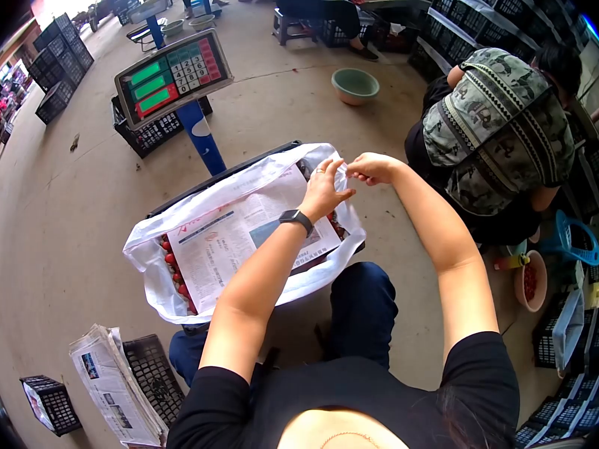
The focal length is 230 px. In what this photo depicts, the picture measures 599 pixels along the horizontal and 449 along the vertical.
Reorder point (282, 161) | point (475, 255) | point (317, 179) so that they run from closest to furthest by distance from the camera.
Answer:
point (475, 255), point (317, 179), point (282, 161)

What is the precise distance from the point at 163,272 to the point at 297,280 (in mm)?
321

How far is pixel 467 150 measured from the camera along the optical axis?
47.7 centimetres

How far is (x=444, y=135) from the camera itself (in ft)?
1.756

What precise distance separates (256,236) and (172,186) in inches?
26.92

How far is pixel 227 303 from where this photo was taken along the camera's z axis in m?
0.289

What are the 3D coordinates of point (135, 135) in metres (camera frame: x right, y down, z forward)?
(-0.907, -0.501, 0.964)

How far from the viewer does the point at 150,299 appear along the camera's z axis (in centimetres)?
45.9

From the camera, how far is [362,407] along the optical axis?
19.3 cm

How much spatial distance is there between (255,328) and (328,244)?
0.988ft

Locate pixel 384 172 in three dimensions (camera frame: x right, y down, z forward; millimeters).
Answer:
(156, -97, 396)

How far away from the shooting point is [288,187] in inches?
22.60

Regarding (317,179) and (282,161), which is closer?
(317,179)

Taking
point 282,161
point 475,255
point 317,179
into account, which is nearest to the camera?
point 475,255

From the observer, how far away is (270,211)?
1.778ft

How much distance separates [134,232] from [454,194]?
35.35 inches

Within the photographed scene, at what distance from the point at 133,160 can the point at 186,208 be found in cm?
89.4

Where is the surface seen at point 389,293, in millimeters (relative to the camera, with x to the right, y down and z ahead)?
(225, 172, 525)

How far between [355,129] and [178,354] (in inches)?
48.47

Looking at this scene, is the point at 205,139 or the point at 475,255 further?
the point at 205,139

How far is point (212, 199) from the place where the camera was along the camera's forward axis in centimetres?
53.7

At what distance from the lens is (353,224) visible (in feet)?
1.470
